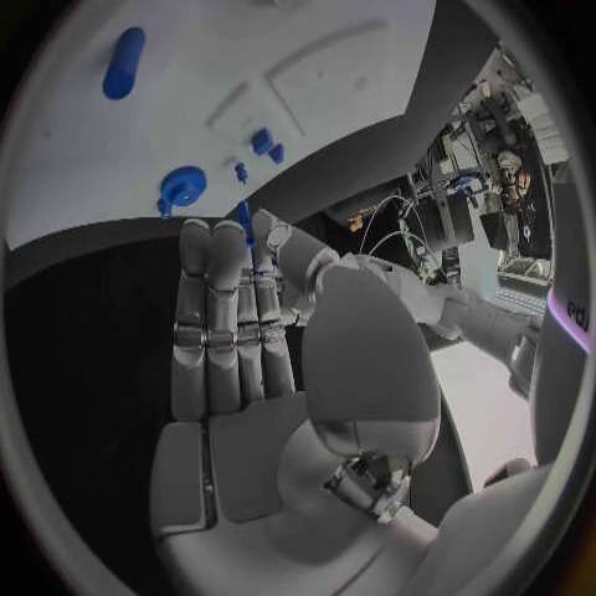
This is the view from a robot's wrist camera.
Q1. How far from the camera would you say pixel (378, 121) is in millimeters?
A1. 183

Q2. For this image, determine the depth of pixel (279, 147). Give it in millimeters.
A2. 184

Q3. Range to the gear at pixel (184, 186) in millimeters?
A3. 164

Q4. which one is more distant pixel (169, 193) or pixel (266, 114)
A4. pixel (169, 193)

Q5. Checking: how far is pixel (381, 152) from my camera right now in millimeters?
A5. 292

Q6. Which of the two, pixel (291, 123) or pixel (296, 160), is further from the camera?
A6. pixel (296, 160)

